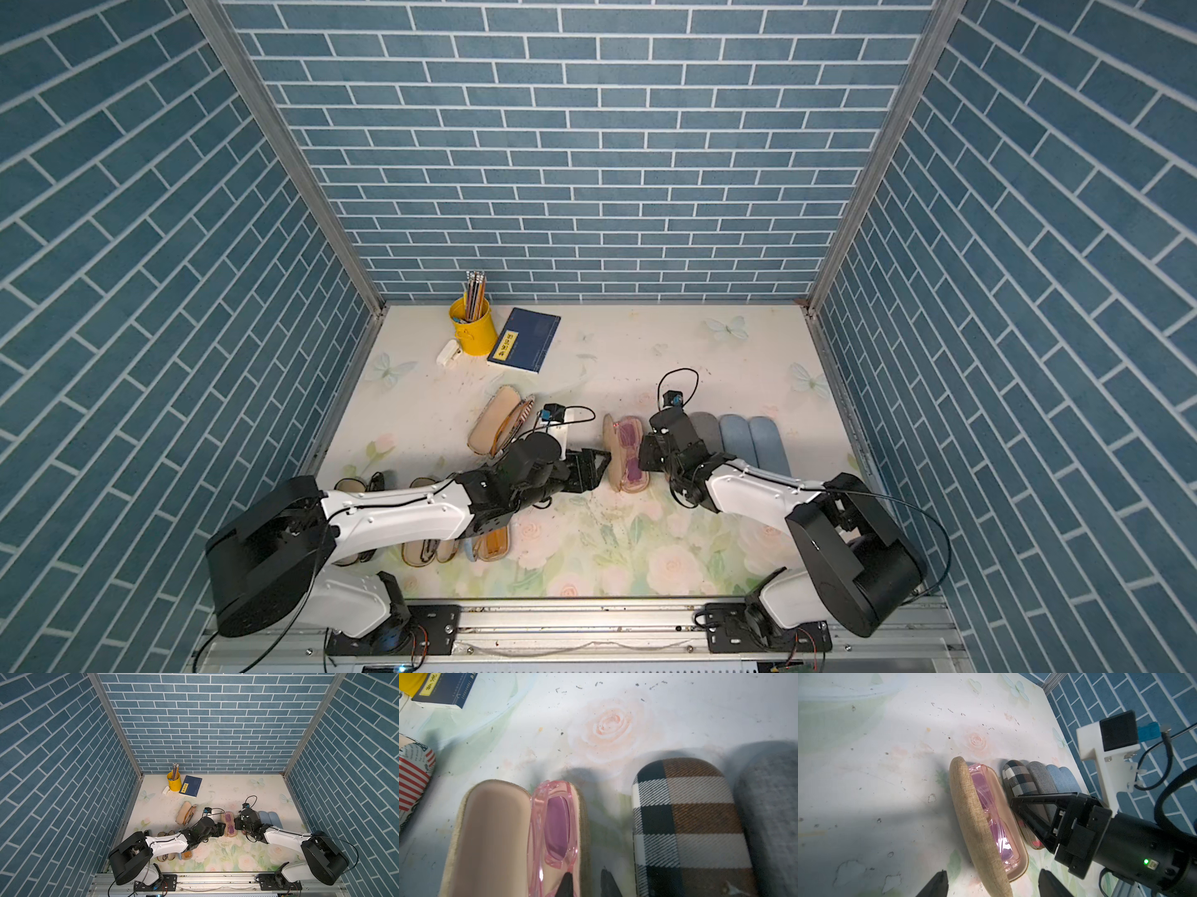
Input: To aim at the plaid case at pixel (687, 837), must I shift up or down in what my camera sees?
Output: Up.
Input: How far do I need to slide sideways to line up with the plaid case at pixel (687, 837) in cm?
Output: 5.9 centimeters right.
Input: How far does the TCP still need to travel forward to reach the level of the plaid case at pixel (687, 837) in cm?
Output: 0.8 centimeters.
